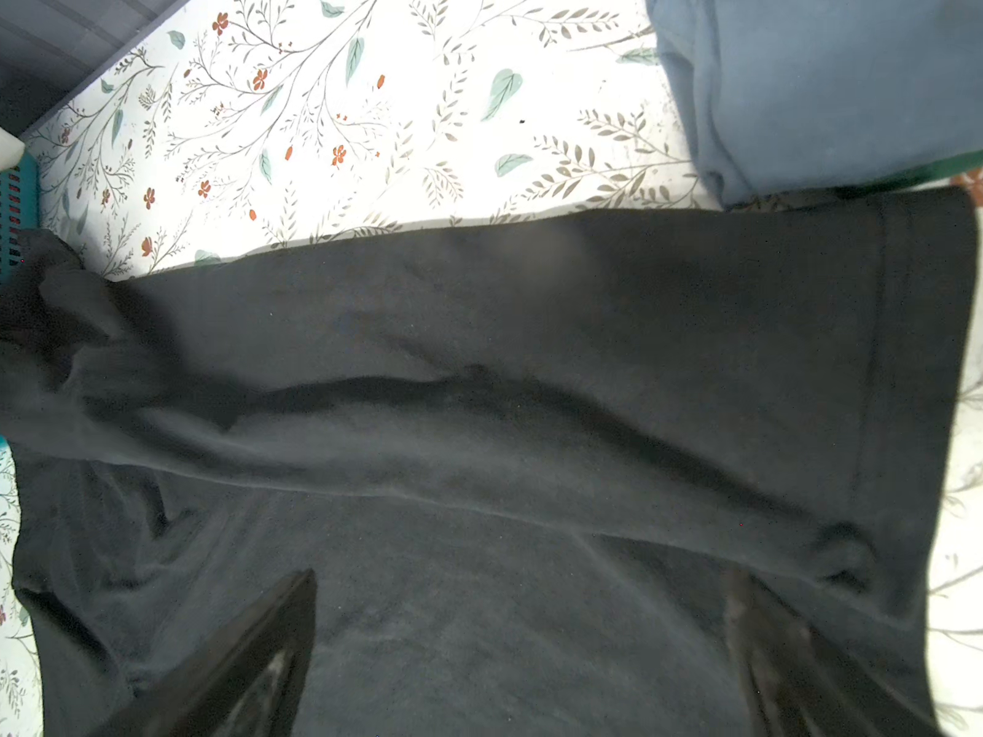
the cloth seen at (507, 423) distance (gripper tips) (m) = 0.101
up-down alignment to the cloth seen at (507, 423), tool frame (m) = 0.024 down
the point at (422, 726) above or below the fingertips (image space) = below
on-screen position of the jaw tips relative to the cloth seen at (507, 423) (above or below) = below
